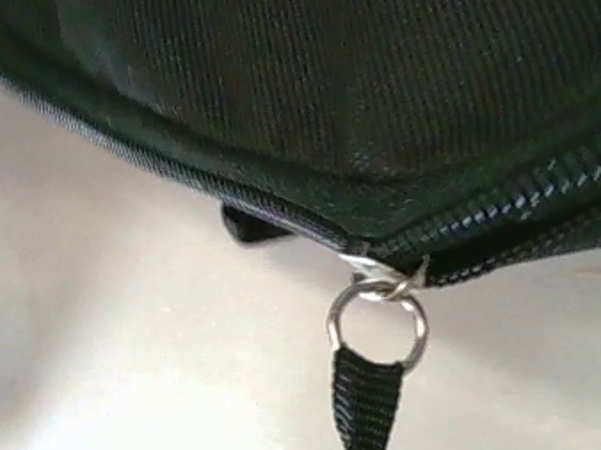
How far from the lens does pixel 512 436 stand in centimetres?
16.9

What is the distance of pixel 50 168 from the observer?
27.3 centimetres

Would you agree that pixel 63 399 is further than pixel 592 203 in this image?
Yes

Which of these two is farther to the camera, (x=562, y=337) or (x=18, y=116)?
(x=18, y=116)

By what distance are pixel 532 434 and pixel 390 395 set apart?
0.091 m

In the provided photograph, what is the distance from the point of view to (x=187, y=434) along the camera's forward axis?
9.64 inches

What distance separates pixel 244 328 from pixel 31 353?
12.6 cm

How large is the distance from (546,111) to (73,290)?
0.204 meters

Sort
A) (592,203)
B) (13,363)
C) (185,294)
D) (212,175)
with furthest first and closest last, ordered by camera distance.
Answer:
1. (13,363)
2. (185,294)
3. (212,175)
4. (592,203)

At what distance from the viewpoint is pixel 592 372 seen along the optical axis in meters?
0.154

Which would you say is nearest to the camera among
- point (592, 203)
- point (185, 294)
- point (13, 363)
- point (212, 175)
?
point (592, 203)

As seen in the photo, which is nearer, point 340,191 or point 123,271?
point 340,191

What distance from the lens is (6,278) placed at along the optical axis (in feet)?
0.995

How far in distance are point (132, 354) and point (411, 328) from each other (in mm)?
120

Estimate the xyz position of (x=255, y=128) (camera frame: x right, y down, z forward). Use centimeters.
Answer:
(-0.9, -2.0, 14.7)

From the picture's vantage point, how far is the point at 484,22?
0.134 m

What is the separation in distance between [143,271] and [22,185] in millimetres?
75

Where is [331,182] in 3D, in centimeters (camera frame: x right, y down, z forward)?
(0.6, -0.8, 14.1)

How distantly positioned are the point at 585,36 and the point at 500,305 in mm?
67

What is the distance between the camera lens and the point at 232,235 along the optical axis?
8.37 inches

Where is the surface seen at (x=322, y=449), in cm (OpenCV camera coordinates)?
(0.7, 6.7, 20.8)

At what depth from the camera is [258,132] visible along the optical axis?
147 mm

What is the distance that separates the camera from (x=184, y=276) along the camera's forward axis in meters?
0.235
